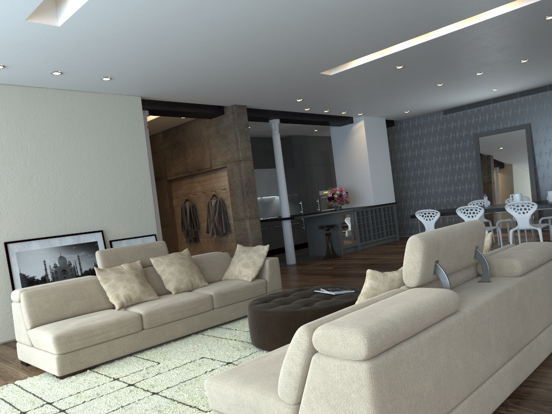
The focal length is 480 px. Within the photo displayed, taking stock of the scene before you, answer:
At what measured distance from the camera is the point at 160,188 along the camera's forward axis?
10.0 metres

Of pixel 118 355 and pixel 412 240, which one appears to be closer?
pixel 412 240

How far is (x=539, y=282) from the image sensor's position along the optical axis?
115 inches

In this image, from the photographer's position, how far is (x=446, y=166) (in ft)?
37.9

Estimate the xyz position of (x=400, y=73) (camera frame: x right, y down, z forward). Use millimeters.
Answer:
(1943, -2078, 7444)

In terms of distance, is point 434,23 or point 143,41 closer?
point 143,41

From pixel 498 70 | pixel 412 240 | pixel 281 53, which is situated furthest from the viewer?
pixel 498 70

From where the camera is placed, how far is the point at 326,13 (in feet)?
15.4

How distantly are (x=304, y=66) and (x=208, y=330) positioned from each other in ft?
12.1

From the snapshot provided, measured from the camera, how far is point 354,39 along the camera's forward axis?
5.58 m

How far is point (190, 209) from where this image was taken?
30.9 ft

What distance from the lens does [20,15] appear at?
3977mm

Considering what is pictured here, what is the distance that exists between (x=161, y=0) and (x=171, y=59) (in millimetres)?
1498

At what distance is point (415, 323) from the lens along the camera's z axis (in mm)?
1867

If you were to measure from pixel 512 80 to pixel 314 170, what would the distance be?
5480 mm

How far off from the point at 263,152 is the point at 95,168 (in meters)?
6.39

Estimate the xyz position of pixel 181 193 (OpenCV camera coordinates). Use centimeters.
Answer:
(-192, -28, 972)

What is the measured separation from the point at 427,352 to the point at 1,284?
5169 mm

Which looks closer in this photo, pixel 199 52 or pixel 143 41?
pixel 143 41

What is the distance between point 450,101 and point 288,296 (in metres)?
7.75

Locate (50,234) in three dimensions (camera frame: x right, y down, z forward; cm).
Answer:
(-277, 34, 589)

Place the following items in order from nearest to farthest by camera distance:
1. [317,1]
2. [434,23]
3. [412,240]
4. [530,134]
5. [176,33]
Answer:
[412,240] < [317,1] < [176,33] < [434,23] < [530,134]

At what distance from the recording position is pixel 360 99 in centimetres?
904
